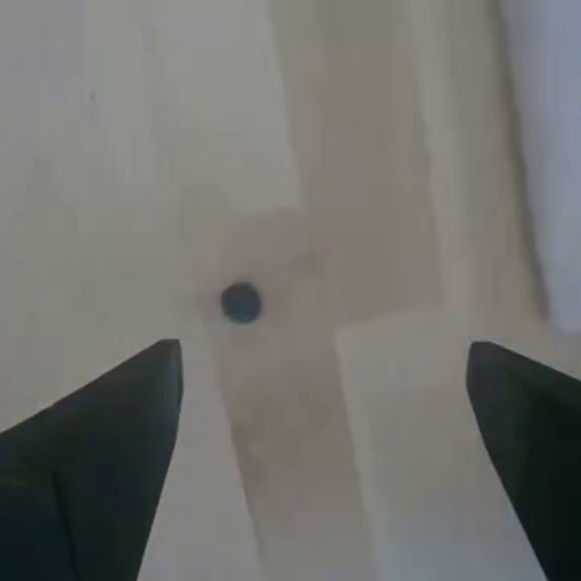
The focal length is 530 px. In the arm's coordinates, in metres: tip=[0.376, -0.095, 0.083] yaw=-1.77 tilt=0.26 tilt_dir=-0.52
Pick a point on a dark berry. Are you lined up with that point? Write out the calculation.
Dark berry: pixel (242, 302)
Spot straight below the gripper: (274, 310)
Gap right in the picture ≈ -0.012 m
Gap up in the picture ≈ 0.003 m
Picture right, in the arm's axes = (cos(yaw), sin(yaw)) = (cos(-1.77), sin(-1.77)) = (-0.198, -0.980)
Picture up, in the arm's axes = (-sin(yaw), cos(yaw)) = (0.980, -0.198)
Move = gap right * picture right + gap up * picture up = -0.012 * (-0.198, -0.980) + 0.003 * (0.980, -0.198) = (0.005, 0.011) m
New position = tip + move = (0.376, -0.095) + (0.005, 0.011) = (0.381, -0.084) m
Length of the move = sqrt(0.005^2 + 0.011^2) = 0.012 m
Lined up (within 0.02 m)? 0.012 < 0.02, so yes
